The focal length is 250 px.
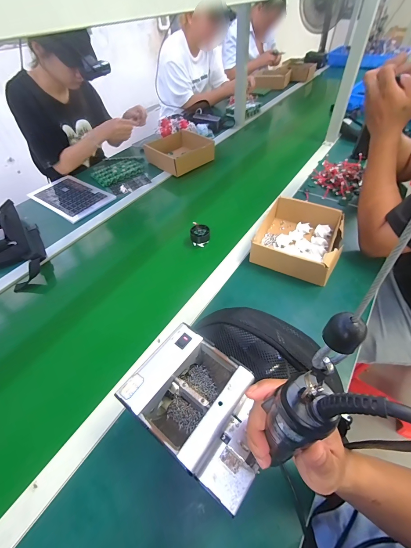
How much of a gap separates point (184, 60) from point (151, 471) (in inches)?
69.98

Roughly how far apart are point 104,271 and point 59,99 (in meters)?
0.75

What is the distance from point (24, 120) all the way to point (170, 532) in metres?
1.19

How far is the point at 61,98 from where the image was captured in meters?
0.95

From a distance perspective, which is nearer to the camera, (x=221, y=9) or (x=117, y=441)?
(x=117, y=441)

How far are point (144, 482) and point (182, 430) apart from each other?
9.6 cm

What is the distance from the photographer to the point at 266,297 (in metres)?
0.58

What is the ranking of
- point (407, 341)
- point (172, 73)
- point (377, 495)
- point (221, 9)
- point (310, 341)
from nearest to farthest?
point (377, 495) < point (310, 341) < point (407, 341) < point (221, 9) < point (172, 73)

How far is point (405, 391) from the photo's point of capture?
3.489 feet

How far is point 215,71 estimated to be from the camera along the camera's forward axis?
5.088 feet

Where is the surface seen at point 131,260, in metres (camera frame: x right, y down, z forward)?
(-0.212, -0.039, 0.713)

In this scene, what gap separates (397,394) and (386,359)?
0.61 meters

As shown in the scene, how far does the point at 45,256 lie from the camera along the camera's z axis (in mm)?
676

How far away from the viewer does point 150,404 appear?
0.30 m

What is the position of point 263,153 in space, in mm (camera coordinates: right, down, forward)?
(405, -846, 1762)

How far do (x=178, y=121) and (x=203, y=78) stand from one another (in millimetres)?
600

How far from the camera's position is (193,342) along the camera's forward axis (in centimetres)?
34.2

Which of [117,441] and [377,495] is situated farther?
[117,441]

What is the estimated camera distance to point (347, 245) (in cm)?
69.4

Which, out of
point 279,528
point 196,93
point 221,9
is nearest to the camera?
point 279,528

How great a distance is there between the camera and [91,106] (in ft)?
3.42

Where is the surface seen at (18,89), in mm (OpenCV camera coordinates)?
(-619, -610, 829)

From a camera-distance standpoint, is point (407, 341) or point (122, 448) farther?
point (407, 341)
